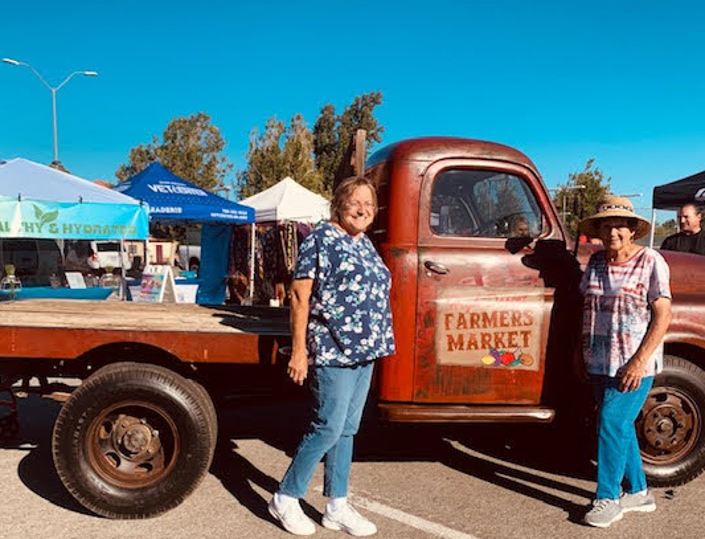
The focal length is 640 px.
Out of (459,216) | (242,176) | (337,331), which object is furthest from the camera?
(242,176)

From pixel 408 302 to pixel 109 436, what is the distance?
185 cm

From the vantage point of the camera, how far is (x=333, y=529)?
339 cm

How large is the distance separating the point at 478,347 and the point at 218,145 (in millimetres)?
35612

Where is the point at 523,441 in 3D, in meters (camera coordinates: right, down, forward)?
(1.36, 1.37, 5.04)

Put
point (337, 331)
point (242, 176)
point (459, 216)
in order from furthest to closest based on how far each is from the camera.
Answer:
1. point (242, 176)
2. point (459, 216)
3. point (337, 331)

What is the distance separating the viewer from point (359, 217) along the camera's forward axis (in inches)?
128

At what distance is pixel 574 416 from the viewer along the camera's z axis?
12.8 feet

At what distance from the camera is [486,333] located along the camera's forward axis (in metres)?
3.71

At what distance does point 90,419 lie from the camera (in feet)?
11.5

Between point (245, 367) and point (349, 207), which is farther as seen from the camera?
point (245, 367)

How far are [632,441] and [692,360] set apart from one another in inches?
36.1

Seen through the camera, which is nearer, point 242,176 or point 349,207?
point 349,207

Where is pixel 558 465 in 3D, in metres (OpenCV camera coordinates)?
(1.47, 1.40, 4.50)

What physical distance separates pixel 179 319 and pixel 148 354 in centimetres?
45

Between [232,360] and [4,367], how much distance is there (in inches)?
58.1

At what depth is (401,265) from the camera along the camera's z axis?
3685mm

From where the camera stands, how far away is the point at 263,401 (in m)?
4.18

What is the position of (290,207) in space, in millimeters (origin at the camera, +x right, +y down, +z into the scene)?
(-1502, -1503, 15590)

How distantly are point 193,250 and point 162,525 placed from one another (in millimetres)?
27466

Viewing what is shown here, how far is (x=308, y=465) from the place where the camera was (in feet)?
10.8

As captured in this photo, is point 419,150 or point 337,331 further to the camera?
point 419,150

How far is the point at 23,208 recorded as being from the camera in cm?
886
